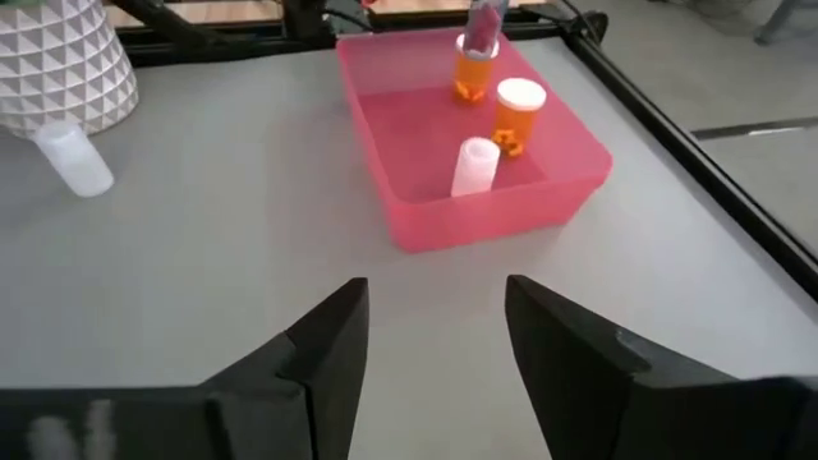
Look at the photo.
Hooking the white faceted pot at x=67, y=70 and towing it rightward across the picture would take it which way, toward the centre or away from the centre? toward the centre
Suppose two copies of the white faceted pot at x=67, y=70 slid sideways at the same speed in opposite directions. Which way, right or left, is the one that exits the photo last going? right
